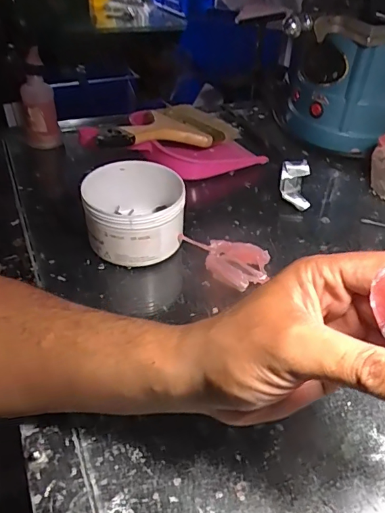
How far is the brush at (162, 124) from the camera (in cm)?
55.6
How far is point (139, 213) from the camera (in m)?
0.40
